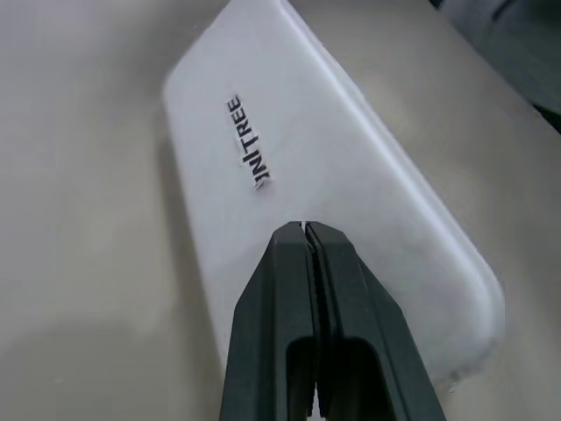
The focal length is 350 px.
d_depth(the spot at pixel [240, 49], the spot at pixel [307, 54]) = 27 mm
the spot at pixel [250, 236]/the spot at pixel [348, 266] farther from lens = The spot at pixel [250, 236]
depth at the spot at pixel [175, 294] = 152 mm
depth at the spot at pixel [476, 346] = 76 mm
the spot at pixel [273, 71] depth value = 132 mm
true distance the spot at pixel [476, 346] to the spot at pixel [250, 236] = 74 mm
